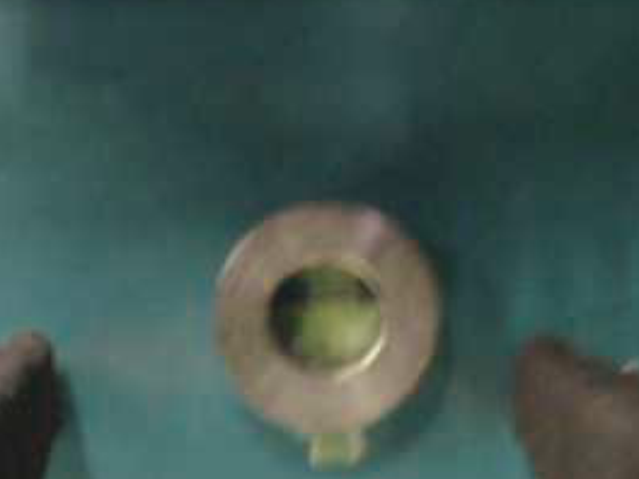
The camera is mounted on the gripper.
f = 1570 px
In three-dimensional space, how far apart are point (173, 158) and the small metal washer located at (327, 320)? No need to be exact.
Straight line: 0.02 m.
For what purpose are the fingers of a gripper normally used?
They are normally used to grasp and hold objects.
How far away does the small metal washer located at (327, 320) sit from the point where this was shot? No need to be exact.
Maybe 0.16 m.
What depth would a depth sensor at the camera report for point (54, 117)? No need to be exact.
The camera is 0.16 m from point (54, 117).
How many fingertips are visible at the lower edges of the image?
Two fingertips are visible.
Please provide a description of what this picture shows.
The picture is a blurry view of a round, metallic-looking ring with a yellowish-green centre and a small tab at the bottom, set against a teal surface, with a dark fingertip at each lower side.
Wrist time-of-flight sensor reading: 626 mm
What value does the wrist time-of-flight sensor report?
The wrist time-of-flight sensor reports 626 mm.
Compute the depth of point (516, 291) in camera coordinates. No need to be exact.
0.17 m, roughly.
